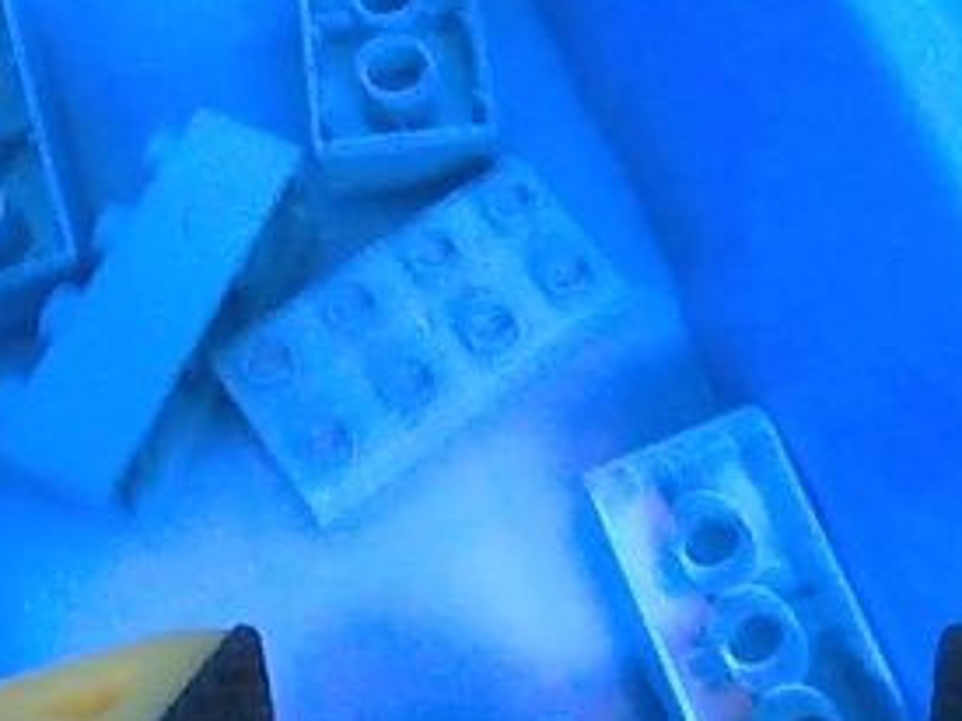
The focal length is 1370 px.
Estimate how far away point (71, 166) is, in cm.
24.1
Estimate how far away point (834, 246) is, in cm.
18.2
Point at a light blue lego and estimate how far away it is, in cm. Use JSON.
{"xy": [456, 309], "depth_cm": 22.6}
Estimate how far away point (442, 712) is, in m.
0.218
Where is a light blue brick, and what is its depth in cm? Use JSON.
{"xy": [774, 680], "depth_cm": 20.6}
